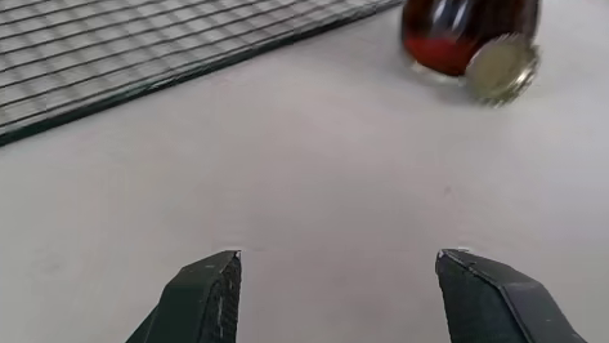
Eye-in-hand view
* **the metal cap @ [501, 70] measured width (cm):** 2.9
